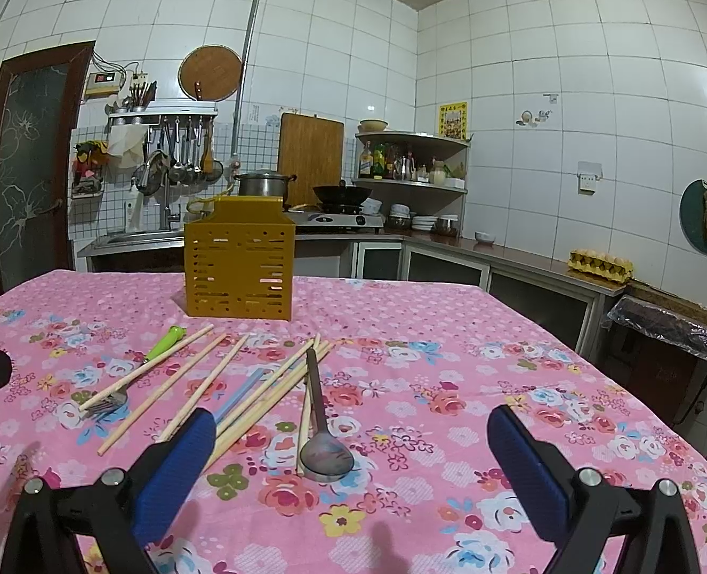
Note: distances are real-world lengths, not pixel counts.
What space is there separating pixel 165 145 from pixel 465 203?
5.967 ft

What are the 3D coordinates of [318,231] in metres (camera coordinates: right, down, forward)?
(-0.160, -0.254, 1.479)

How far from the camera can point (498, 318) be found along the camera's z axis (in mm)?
520

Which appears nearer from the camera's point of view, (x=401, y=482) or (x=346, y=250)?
(x=401, y=482)

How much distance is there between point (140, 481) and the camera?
0.057 meters

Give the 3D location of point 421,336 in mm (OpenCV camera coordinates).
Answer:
(90, 65, 427)

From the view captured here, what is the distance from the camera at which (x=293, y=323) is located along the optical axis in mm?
430

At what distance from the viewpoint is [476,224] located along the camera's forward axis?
1976 millimetres

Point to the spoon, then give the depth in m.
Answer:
(321, 419), 0.231 m

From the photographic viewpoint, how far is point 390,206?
7.399 feet

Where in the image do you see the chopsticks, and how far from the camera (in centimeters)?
[173, 380], 26.3 centimeters

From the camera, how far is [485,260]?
51.64 inches

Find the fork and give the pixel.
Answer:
(163,345)

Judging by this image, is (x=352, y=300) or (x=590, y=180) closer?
(x=352, y=300)

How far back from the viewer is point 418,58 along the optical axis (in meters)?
2.152

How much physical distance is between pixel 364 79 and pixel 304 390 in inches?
90.61

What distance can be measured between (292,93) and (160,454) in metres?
2.098

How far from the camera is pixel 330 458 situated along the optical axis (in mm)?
192

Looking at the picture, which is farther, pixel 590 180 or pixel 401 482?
pixel 590 180

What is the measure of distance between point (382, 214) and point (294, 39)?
136.5cm

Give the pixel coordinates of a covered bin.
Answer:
(668,356)
